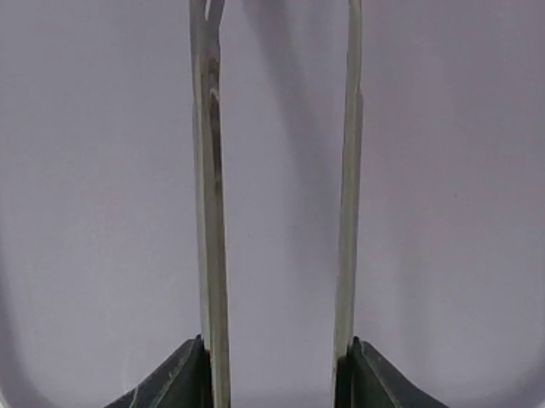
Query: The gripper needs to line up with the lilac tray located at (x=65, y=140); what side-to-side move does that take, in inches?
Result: Left by 3.0 inches.
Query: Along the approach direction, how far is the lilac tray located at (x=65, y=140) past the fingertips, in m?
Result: 0.089 metres.
